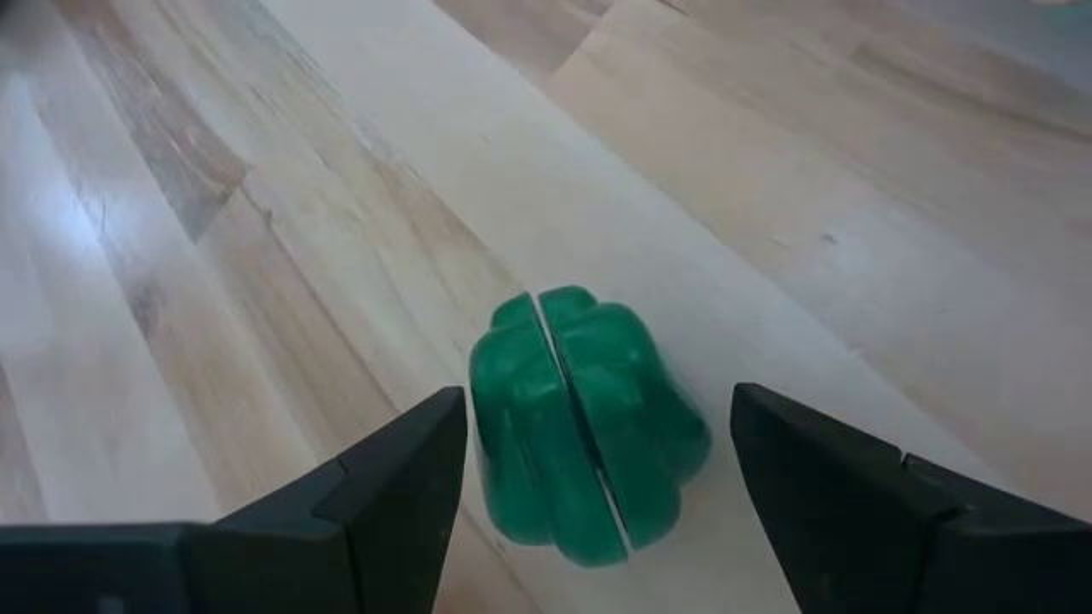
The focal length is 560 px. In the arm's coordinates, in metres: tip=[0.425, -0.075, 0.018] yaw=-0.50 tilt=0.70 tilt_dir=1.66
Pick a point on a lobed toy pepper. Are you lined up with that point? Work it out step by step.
Lobed toy pepper: at (587, 425)
Going straight down, the gripper lands at: (602, 405)
Error right in the image ≈ 0.003 m
Error up in the image ≈ -0.004 m
Image right, in the arm's axes = (cos(yaw), sin(yaw)) = (cos(-0.50), sin(-0.50)) = (0.878, -0.479)
Image up, in the arm's axes = (-sin(yaw), cos(yaw)) = (0.479, 0.878)
Move = error right × image right + error up × image up = 0.003 × (0.878, -0.479) + (-0.004) × (0.479, 0.878) = (0.001, -0.005) m
Goal = tip + move = (0.425, -0.075) + (0.001, -0.005) = (0.426, -0.080) m
Length of the move = √(0.001² + (-0.005)²) = 0.005 m
Lined up (within 0.02 m)? 0.005 < 0.02, so yes
